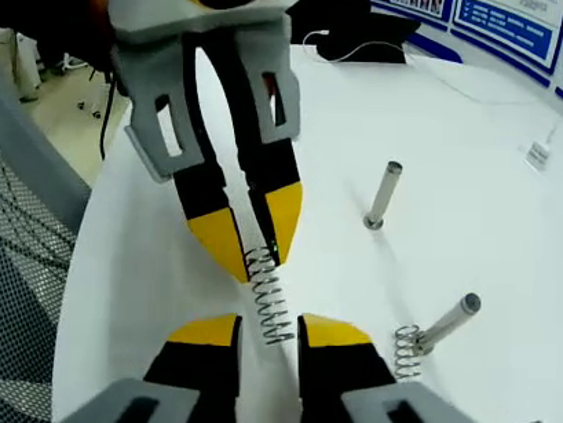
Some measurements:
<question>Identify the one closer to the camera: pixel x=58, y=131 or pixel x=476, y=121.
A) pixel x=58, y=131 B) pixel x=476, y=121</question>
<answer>B</answer>
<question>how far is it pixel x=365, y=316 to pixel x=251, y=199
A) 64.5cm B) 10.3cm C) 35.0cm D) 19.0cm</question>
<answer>B</answer>
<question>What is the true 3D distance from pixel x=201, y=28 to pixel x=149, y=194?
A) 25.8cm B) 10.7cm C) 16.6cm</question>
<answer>C</answer>
